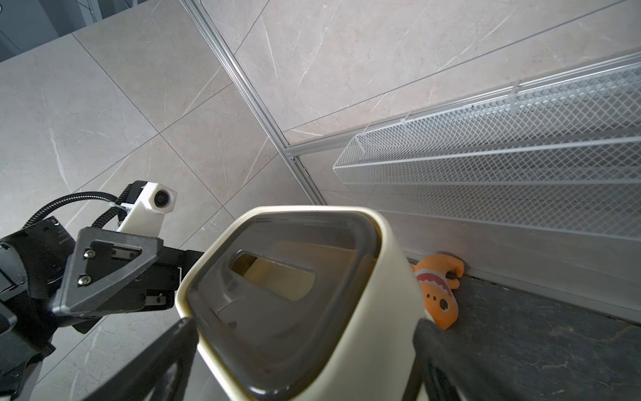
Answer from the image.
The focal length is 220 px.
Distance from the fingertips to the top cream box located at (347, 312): 1.7cm.
